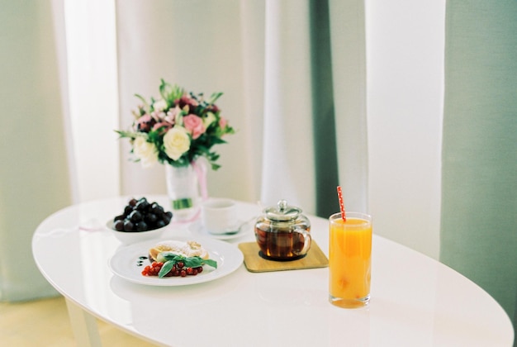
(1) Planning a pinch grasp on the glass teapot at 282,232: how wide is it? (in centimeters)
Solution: approx. 11.1 cm
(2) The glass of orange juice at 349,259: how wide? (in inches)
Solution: approx. 2.9 in
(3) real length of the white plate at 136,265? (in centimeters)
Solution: approx. 26.1 cm
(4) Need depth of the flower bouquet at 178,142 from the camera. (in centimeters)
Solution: approx. 194.5 cm
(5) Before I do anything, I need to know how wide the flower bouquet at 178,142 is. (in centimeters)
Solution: approx. 31.8 cm
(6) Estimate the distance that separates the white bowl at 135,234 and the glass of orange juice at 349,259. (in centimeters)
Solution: approx. 52.3 cm
